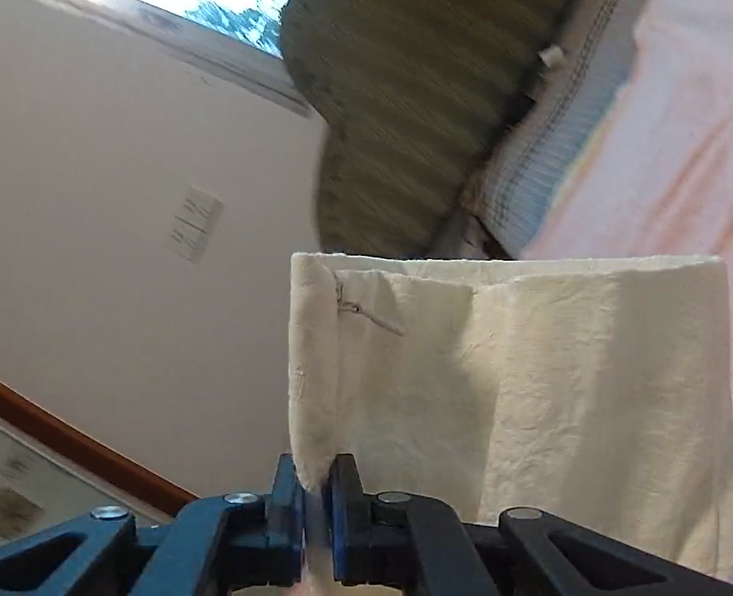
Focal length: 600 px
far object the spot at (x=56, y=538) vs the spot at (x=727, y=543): The spot at (x=727, y=543).
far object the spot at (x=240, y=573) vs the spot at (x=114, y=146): The spot at (x=114, y=146).
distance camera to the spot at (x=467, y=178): 1.30 m.
